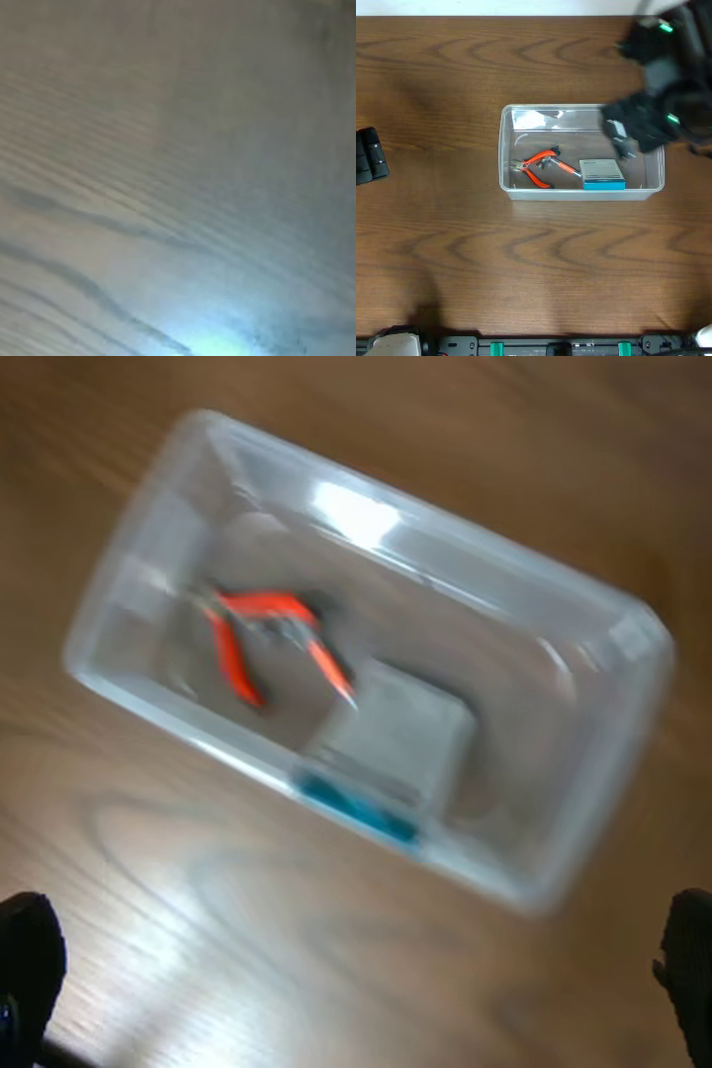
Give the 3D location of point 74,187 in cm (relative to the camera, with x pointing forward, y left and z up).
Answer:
(42.7, 7.3, -0.7)

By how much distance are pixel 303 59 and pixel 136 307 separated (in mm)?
203

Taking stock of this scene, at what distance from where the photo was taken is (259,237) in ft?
1.30

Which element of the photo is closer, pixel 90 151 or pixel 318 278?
pixel 318 278

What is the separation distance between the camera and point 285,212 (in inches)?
15.51

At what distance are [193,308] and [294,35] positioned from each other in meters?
0.20

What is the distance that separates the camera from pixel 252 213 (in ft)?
1.31

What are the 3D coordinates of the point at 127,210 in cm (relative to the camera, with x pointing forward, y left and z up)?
(41.8, 3.5, -2.2)

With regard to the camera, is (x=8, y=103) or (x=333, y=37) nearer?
(x=333, y=37)

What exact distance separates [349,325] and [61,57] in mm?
271

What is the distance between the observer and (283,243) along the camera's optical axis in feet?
1.29

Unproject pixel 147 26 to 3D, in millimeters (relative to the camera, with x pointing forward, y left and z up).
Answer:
(418, 21, 107)

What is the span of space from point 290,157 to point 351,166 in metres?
0.04

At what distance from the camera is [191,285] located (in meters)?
0.41

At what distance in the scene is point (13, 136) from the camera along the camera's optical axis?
43.9 centimetres

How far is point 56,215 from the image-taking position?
16.92 inches

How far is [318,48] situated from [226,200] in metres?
0.12

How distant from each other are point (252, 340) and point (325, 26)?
0.702 ft

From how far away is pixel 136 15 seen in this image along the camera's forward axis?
0.42 meters

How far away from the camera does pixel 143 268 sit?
0.41 metres
